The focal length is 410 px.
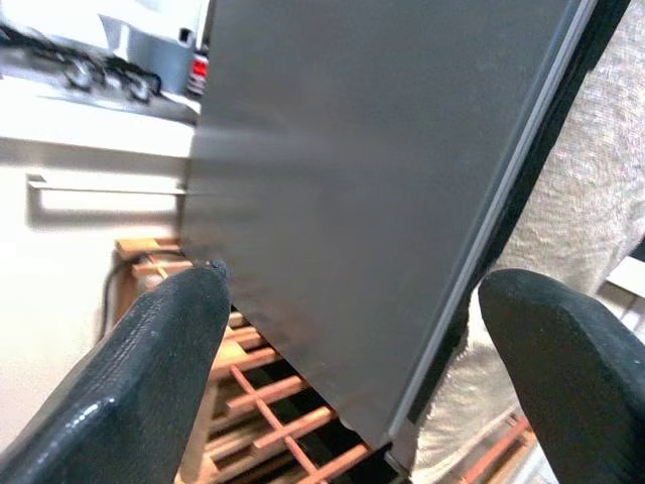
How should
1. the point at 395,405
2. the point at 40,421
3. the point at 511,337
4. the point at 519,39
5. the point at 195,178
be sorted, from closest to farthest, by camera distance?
the point at 40,421
the point at 511,337
the point at 519,39
the point at 395,405
the point at 195,178

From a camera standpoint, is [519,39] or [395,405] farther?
[395,405]

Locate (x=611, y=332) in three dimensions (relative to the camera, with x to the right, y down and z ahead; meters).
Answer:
(0.047, 0.015, 0.067)

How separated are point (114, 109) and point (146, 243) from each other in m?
0.173

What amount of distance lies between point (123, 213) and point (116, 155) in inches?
3.11

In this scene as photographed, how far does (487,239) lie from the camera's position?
0.759ft

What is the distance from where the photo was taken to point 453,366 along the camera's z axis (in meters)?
0.259

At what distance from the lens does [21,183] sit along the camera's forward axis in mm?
431

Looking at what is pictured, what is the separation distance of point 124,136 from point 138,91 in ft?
0.423

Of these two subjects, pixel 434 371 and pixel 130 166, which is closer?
pixel 434 371

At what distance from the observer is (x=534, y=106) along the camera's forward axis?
0.206 meters

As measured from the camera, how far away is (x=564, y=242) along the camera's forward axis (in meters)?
0.256

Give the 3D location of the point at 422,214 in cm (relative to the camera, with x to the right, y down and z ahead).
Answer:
(6.1, -1.8, 25.8)

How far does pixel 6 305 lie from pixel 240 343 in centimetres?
30.0

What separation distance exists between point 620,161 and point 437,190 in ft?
0.351

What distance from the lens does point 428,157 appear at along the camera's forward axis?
25.1 cm

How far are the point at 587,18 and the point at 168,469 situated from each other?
0.784 feet

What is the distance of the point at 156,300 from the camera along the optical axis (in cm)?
7.4

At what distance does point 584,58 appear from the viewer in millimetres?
196

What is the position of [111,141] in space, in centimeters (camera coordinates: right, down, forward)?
(-24.6, -11.6, 46.8)

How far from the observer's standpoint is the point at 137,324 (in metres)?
0.067

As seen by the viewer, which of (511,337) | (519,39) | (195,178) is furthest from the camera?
(195,178)

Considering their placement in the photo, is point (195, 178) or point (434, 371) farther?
point (195, 178)
